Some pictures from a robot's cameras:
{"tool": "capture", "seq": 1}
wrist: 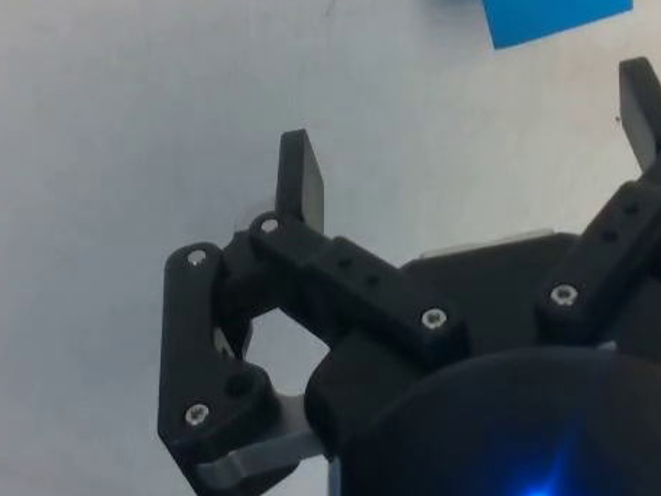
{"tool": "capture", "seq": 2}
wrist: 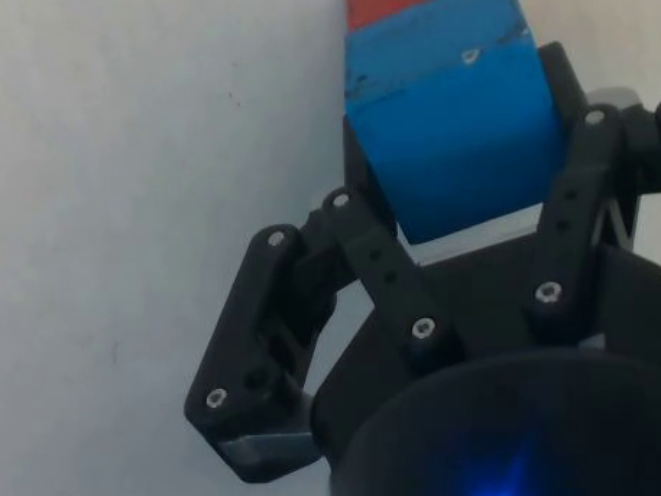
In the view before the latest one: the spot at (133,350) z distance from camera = 50.1 centimeters.
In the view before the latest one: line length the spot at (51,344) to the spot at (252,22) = 23.3 centimeters.
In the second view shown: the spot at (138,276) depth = 38.5 centimeters.
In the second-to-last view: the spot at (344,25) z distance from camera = 36.8 centimeters.
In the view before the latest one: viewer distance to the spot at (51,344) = 49.9 centimeters.
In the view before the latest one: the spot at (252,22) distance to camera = 36.8 centimeters.
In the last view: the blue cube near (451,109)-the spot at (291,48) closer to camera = The blue cube near (451,109).
